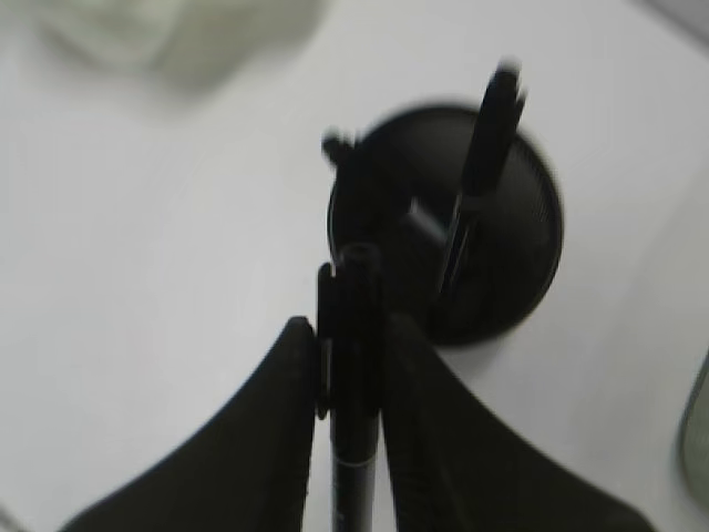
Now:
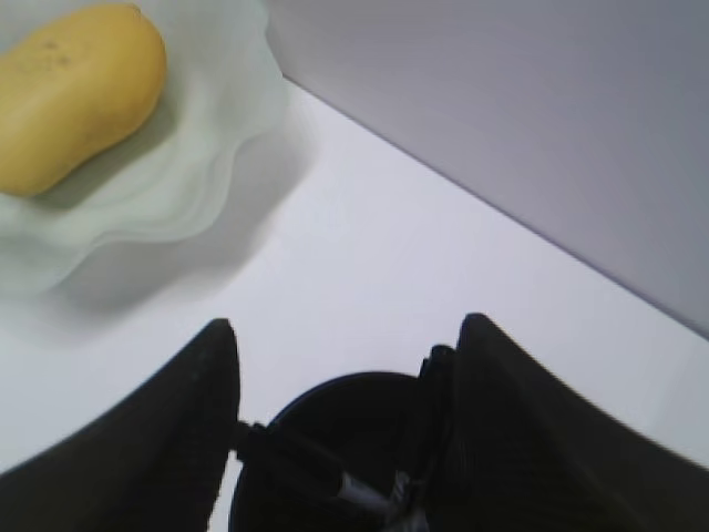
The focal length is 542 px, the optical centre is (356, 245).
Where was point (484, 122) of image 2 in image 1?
out of view
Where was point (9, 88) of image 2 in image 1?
out of view
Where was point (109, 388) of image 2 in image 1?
[212, 144]
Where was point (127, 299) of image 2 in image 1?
[215, 69]
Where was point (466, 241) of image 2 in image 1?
out of view
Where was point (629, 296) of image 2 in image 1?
[691, 44]
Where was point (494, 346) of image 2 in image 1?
on the gripper
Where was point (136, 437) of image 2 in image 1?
on the gripper
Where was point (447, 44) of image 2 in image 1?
out of view
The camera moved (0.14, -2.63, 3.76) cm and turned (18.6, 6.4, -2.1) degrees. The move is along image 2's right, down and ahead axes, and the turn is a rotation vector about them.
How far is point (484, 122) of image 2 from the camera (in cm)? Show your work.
In image 1: out of view, so can't triangulate
Estimated depth ≈ 26.9 cm
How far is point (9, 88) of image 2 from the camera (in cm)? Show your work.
In image 1: out of view, so can't triangulate
Estimated depth ≈ 25.6 cm
